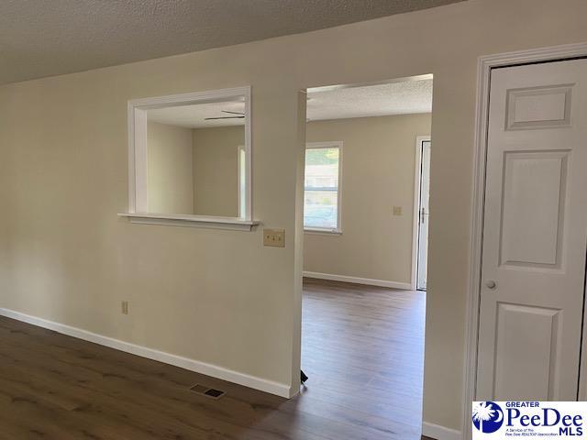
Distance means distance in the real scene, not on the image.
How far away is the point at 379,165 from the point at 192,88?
3554mm

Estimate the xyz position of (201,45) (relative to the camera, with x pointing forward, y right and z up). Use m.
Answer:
(2.98, -0.65, 1.22)

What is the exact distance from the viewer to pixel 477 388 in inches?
90.5

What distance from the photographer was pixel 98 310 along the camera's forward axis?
3.84 m

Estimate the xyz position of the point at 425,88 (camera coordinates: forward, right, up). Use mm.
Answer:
(4176, 1291, 1291)

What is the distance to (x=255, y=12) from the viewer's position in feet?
7.89

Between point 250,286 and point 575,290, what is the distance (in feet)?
6.34

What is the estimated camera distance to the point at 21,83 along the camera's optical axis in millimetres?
4188

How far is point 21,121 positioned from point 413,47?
3.84 metres

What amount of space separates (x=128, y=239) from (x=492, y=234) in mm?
2797

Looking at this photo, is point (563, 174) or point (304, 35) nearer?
point (563, 174)

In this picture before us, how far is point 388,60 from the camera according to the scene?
2465mm

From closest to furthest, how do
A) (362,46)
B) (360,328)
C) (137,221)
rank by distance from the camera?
1. (362,46)
2. (137,221)
3. (360,328)

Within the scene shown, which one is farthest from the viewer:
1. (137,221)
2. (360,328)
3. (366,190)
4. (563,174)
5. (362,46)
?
(366,190)

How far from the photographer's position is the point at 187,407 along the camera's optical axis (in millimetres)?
2740

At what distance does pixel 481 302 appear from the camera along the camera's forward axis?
2.28m

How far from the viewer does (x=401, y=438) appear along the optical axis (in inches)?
95.7

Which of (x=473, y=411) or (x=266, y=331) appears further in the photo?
(x=266, y=331)

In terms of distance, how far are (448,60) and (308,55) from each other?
0.87m

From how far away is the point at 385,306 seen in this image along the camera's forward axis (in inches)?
201

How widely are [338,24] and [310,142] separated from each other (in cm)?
412

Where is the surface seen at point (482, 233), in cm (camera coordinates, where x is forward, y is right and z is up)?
(226, 100, -7)

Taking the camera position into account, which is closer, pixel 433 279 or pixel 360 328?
pixel 433 279
